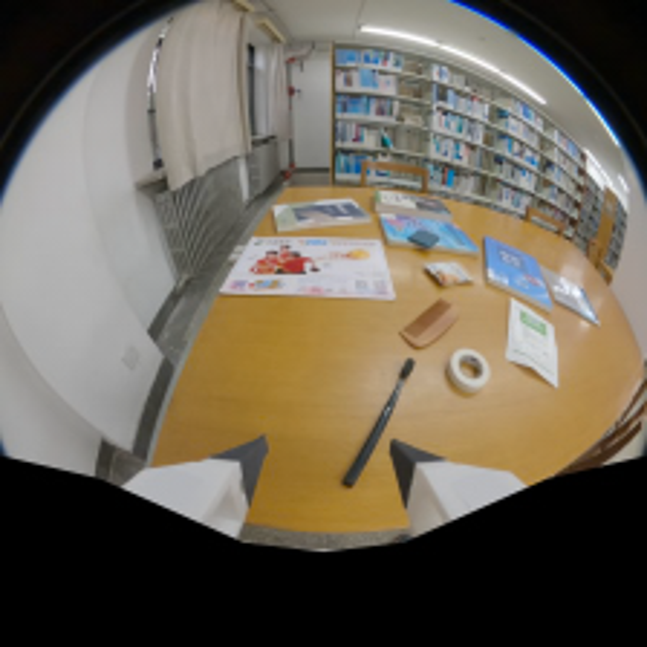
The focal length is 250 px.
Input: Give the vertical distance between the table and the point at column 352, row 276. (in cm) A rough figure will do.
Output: Measured up from the table, the point at column 352, row 276 is at 0 centimeters.
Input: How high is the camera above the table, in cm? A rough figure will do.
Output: The lens's height over the table is 28 centimeters.
